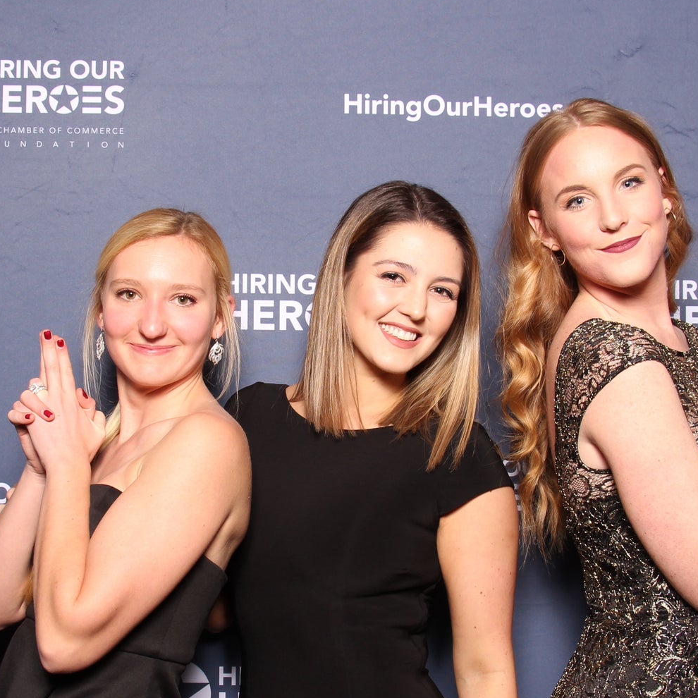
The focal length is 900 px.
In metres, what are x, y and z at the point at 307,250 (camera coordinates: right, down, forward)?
(-0.08, -0.19, 1.76)

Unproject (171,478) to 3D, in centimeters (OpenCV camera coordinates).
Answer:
(-23, 17, 115)

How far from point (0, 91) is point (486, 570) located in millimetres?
1293

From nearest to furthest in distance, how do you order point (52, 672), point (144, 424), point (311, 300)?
point (52, 672) → point (144, 424) → point (311, 300)

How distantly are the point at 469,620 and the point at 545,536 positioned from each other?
407 millimetres

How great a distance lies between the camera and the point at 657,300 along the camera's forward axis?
1363 millimetres

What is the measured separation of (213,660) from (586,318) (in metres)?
0.96

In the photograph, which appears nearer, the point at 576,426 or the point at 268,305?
the point at 576,426

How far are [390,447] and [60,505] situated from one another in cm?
48

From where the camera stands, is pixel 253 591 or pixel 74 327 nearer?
pixel 253 591

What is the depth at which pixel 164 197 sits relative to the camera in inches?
70.0

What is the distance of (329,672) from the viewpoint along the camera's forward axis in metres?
1.26

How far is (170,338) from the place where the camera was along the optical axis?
1.35 meters

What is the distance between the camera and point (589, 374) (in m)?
1.17

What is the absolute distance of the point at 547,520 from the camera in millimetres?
1603

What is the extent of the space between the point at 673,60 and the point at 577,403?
95 centimetres

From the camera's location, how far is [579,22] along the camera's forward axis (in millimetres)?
1795

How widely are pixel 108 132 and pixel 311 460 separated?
2.73 feet

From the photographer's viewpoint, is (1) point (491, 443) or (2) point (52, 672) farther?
(1) point (491, 443)

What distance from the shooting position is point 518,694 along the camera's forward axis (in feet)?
5.24

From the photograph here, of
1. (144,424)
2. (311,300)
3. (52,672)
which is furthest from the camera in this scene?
(311,300)

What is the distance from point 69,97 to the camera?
180 centimetres

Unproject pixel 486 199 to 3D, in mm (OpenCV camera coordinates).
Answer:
(269, -292, 1770)
